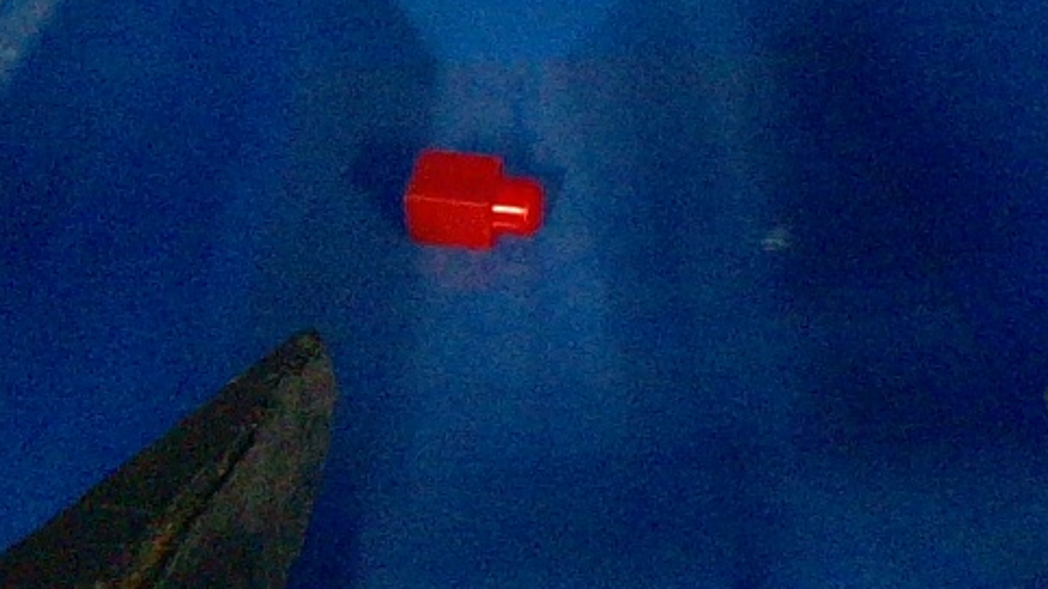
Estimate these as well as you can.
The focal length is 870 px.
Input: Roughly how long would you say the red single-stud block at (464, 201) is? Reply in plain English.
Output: Approximately 61 mm.
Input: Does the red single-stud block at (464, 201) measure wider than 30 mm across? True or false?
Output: true
